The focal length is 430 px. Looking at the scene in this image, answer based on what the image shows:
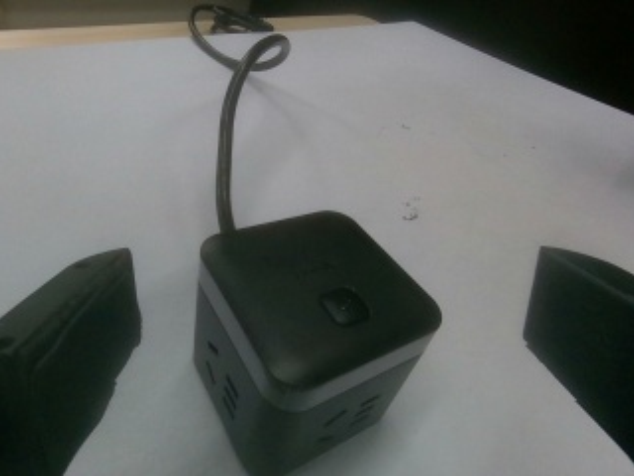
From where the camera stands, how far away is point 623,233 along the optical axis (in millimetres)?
320

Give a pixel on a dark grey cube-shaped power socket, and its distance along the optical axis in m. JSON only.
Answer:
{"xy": [316, 328], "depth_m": 0.115}

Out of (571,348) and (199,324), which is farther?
(199,324)

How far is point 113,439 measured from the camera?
5.61 inches

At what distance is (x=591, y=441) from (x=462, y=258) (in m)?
0.106

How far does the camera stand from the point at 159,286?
194 millimetres

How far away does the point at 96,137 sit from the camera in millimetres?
268

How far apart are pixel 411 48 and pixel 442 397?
1.630 ft

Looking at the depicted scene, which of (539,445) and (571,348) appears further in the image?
(539,445)

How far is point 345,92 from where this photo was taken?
41.0cm

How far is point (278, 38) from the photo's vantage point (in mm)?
284

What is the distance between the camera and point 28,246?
19.4 centimetres

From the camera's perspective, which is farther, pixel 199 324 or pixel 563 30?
pixel 563 30

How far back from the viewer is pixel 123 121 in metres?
0.289

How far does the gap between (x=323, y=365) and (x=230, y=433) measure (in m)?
0.060

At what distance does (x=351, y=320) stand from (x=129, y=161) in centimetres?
20.0

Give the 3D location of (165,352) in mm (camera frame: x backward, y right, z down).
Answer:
(-171, -62, 46)

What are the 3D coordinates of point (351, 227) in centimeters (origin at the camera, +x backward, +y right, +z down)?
(-15.1, 1.2, -0.4)
